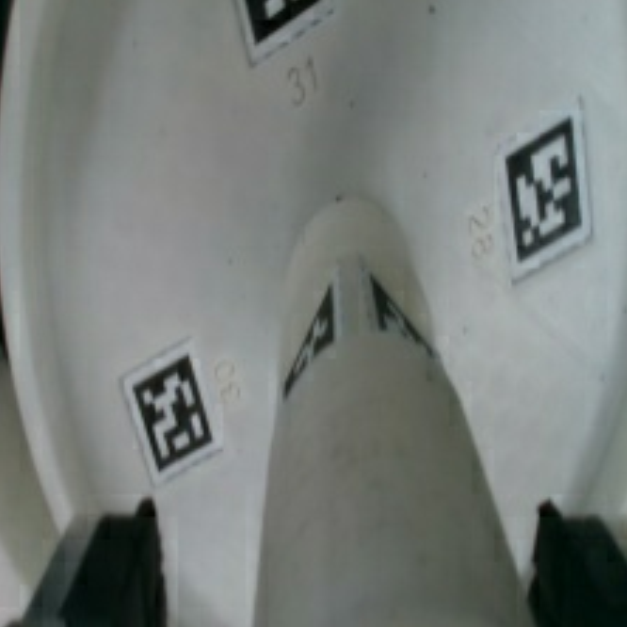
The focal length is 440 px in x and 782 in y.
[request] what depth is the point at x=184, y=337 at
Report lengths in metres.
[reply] 0.147 m
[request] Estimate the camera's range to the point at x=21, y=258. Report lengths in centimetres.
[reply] 12.9 cm
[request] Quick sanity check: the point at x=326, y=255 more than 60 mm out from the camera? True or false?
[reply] true
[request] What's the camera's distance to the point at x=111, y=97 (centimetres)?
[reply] 13.0 cm
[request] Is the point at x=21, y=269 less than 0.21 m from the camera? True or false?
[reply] true
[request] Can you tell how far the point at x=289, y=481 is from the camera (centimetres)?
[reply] 7.3 cm
